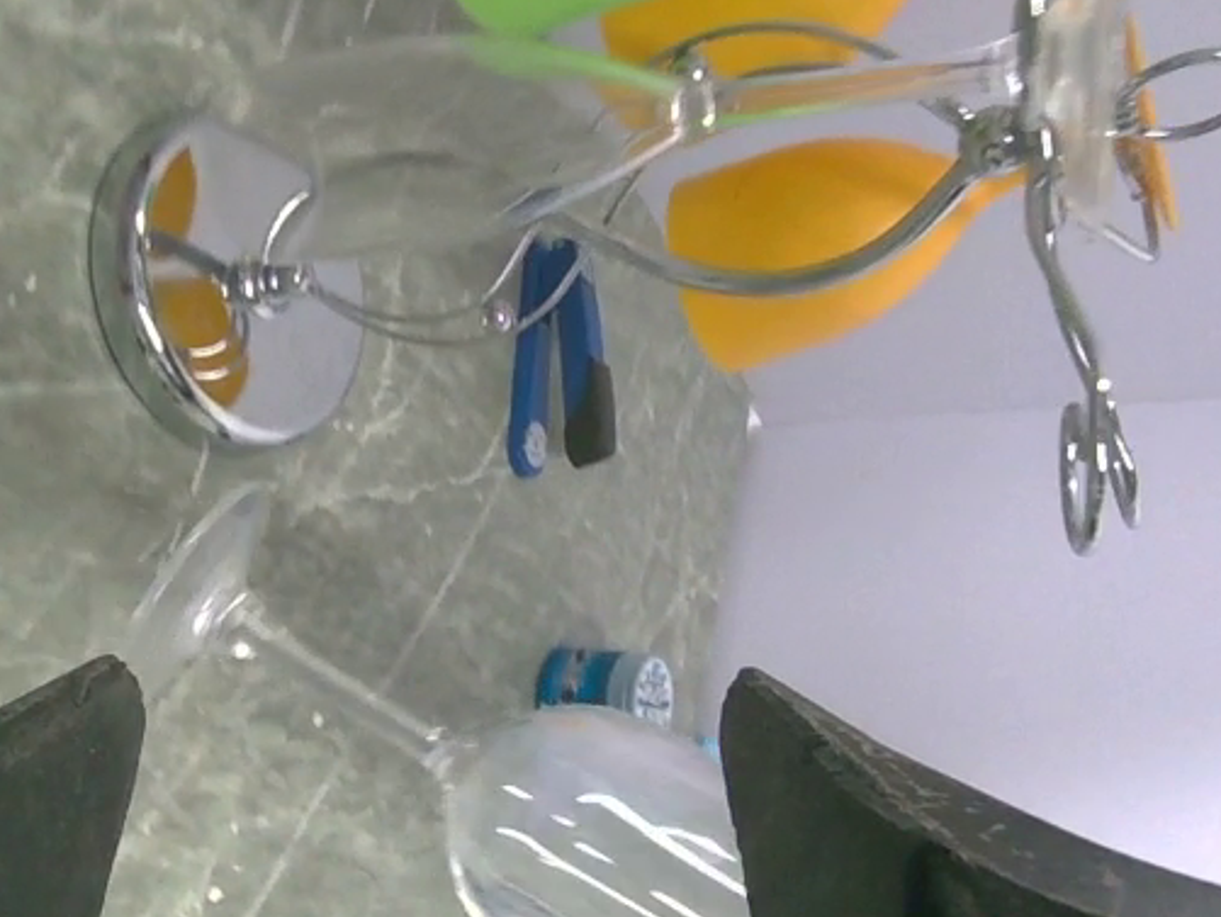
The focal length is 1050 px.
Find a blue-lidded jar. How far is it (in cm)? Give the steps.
Position in the image: (621, 682)
Endpoints: (542, 671), (671, 692)
Size in the image = sqrt((671 - 542)^2 + (692 - 671)^2) = 131 px
True size: about 8.5 cm
Depth = focal length * true size / size in the image = 1050 * 8.5 / 131 = 68.1 cm
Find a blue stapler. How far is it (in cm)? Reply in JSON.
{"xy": [563, 334], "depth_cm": 65.2}
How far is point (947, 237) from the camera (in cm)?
38.6
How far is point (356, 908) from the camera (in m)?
0.536
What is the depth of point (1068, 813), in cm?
80.2
